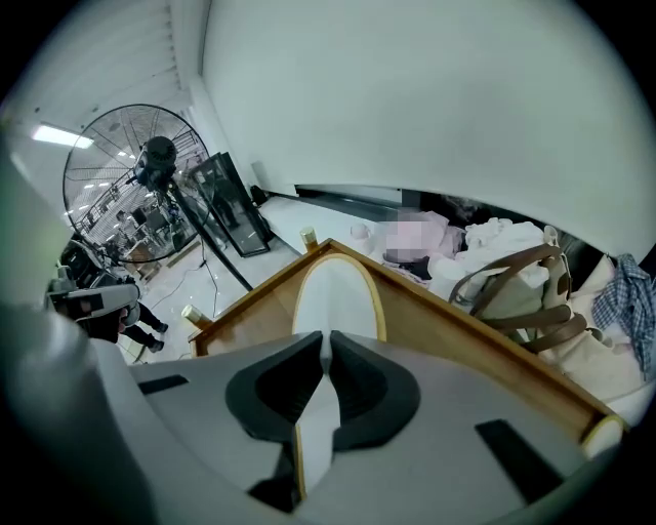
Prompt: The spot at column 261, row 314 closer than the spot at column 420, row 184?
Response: Yes.

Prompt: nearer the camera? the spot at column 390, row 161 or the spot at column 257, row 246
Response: The spot at column 390, row 161.

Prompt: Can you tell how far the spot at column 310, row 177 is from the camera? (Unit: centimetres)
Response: 80.8 centimeters.

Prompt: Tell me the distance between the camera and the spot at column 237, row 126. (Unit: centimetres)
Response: 106.2 centimeters.

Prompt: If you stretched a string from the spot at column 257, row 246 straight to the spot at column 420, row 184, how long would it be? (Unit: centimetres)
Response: 161.8 centimeters.

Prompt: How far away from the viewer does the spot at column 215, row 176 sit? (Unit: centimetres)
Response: 110.2 centimeters.

